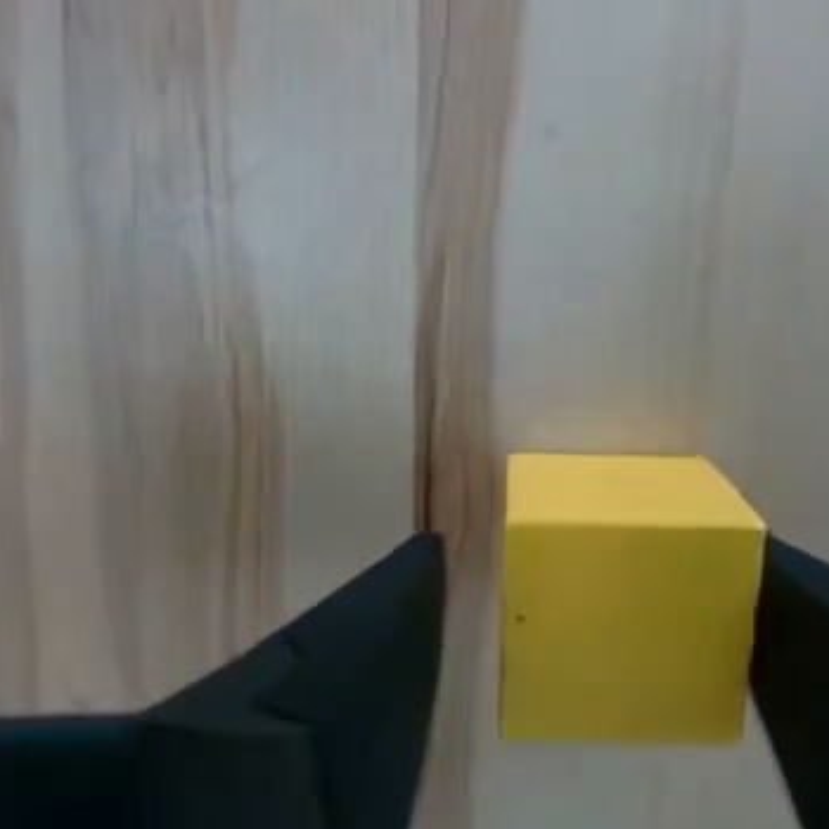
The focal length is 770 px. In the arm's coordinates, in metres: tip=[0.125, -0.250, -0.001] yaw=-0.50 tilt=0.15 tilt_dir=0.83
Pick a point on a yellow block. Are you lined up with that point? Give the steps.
Yellow block: pixel (635, 534)
Going straight down, the gripper lands at: (585, 568)
Offset right in the picture ≈ 0.003 m
Offset up in the picture ≈ 0.011 m
Picture right, in the arm's axes = (cos(yaw), sin(yaw)) = (cos(-0.50), sin(-0.50)) = (0.878, -0.479)
Picture up, in the arm's axes = (-sin(yaw), cos(yaw)) = (0.479, 0.878)
Move = offset right × picture right + offset up × picture up = 0.003 × (0.878, -0.479) + 0.011 × (0.479, 0.878) = (0.008, 0.008) m
Target = tip + move = (0.125, -0.250) + (0.008, 0.008) = (0.133, -0.242) m
Distance to move = √(0.008² + 0.008²) = 0.011 m
Lined up (within 0.02 m)? 0.011 < 0.02, so yes
